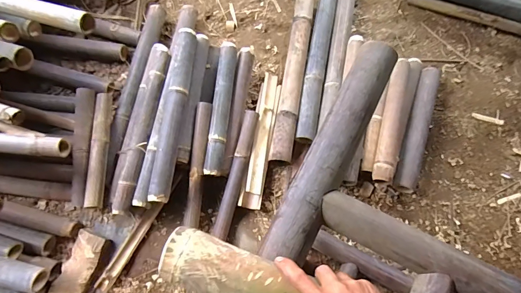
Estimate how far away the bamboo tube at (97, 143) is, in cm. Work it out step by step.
Edges: (106, 93), (93, 207)
Real span ≈ 38.0 cm
Span in pixels = sqrt((106 - 93)^2 + (207 - 93)^2) = 115 px
Focal length ≈ 320 px
Depth = focal length * real span / span in pixels = 320 * 38.0 / 115 = 105.7 cm
